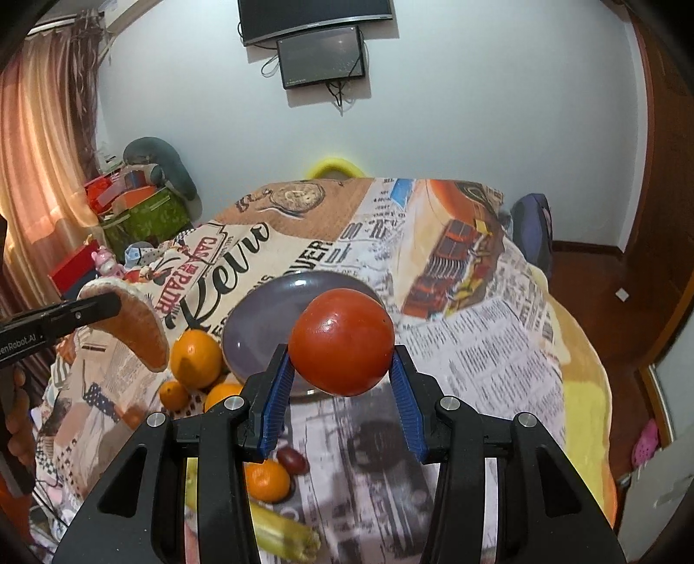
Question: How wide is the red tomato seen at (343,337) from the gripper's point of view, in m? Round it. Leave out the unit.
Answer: 0.04

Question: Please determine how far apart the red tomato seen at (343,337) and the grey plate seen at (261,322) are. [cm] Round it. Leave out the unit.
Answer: 25

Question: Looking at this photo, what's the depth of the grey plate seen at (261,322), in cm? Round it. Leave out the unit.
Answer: 33

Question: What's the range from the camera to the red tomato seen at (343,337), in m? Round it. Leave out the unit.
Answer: 0.10

